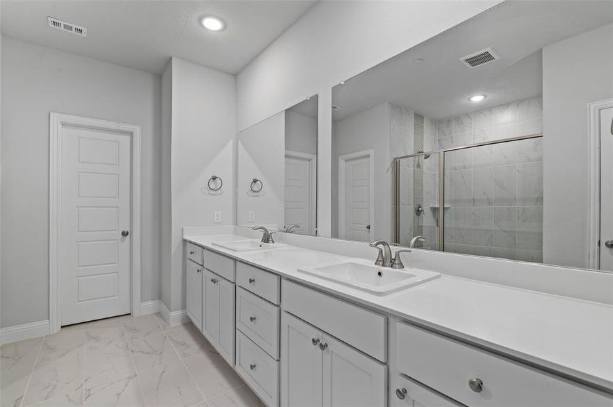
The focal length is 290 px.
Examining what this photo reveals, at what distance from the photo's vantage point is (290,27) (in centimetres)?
244

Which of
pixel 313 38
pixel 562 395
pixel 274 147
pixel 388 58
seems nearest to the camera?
pixel 562 395

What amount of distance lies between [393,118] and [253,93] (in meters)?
1.81

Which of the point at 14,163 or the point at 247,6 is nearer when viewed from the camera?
the point at 247,6

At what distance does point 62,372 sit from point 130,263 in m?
1.23

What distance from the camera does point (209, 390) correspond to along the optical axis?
1.88 metres

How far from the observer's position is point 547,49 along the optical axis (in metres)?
1.10

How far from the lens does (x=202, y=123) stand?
309cm

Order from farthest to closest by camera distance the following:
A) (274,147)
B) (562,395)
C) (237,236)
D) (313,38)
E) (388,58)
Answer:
(237,236)
(274,147)
(313,38)
(388,58)
(562,395)

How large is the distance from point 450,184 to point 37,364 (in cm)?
311

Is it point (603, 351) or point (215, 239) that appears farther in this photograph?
point (215, 239)

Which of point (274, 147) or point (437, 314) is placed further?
point (274, 147)

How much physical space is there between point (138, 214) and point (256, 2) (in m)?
2.38

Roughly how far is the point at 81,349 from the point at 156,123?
2.30 meters

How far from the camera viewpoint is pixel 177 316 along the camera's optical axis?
2910 mm

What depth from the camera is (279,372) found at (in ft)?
4.78

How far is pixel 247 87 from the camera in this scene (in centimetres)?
311

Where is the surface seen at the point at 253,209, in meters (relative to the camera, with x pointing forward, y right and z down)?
(2.92, -0.52, 0.06)

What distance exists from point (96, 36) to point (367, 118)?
8.39ft

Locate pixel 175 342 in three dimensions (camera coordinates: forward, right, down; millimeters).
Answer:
(2525, -1124, 1200)

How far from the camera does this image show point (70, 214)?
2895 millimetres

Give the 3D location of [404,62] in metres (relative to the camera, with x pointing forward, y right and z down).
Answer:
(1.58, 0.53, -0.76)

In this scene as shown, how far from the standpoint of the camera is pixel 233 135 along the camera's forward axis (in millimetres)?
3309
